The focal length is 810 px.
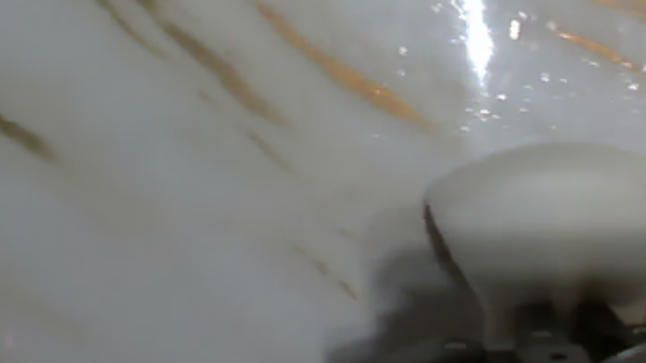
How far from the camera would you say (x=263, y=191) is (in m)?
0.279

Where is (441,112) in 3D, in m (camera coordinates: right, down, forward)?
(0.039, -0.023, 0.268)

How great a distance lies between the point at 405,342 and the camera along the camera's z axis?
0.275m

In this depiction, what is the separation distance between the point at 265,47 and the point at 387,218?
70 millimetres

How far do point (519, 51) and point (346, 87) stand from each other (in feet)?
0.193

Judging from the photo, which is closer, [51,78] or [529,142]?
[529,142]

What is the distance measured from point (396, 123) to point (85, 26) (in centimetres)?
11.0

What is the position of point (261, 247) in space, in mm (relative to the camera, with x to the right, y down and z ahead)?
(-20, 22, 281)

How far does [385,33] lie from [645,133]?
9.2cm

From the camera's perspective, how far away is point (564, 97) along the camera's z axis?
10.26 inches

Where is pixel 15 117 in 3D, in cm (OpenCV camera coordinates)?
(-10.3, -2.2, 29.0)

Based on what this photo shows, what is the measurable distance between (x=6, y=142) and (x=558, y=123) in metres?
0.186

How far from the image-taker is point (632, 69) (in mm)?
256

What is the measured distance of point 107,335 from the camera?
29.1 cm

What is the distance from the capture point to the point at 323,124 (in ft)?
0.899

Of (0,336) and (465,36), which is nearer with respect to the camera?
(465,36)

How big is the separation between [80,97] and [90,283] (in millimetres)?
63

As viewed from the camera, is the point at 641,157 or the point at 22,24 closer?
the point at 641,157

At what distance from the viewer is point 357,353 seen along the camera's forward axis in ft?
0.912

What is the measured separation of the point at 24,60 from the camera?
288mm

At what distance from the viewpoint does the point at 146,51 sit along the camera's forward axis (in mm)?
281
